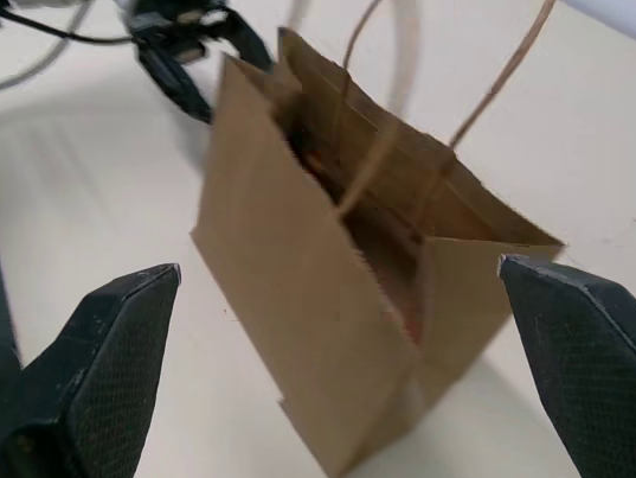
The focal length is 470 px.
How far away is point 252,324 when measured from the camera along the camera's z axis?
11.06 inches

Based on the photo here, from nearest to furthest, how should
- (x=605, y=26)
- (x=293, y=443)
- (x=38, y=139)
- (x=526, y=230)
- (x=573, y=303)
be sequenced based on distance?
(x=573, y=303) < (x=526, y=230) < (x=293, y=443) < (x=38, y=139) < (x=605, y=26)

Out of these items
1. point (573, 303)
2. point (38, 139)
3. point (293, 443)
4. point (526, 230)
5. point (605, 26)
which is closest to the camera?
point (573, 303)

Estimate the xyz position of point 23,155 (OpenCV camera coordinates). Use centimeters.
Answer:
(-23.8, -6.7, 36.1)

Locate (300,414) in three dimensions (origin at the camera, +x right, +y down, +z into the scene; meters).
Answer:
(-0.010, 0.096, 0.259)

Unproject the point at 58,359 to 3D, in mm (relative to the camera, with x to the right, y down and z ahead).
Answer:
(-35, 17, 62)

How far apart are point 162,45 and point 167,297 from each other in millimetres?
278

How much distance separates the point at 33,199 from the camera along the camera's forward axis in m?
0.34

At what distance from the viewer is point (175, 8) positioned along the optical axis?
312mm

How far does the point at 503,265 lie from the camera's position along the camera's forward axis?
104 mm

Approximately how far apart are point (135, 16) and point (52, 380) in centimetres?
31.2

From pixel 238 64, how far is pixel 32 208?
8.57 inches

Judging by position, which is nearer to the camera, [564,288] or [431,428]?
[564,288]

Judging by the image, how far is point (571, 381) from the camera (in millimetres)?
79

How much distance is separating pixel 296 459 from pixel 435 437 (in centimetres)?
7.7

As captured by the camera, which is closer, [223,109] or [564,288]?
[564,288]

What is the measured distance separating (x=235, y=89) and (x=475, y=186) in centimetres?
12.0

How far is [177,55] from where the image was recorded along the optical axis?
32.5 cm

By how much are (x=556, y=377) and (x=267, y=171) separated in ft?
0.52

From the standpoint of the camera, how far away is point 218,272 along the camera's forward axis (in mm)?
308

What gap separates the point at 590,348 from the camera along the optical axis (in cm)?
7.4

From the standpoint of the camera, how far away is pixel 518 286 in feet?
0.32

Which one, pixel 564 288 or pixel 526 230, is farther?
pixel 526 230
